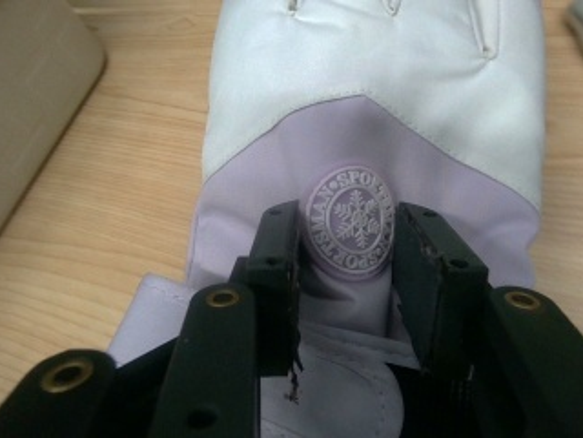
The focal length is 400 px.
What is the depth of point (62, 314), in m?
0.19
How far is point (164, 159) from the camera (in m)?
0.21
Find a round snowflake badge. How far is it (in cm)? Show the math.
Position in the image: (352, 219)
Opposite edges: (349, 166), (349, 276)
Span in pixels = 276 - 166 = 110 px
Actual span ≈ 2.7 cm
Distance = focal length × actual span / span in pixels = 400 × 2.7 / 110 = 9.8 cm
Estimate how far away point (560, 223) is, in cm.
14.7
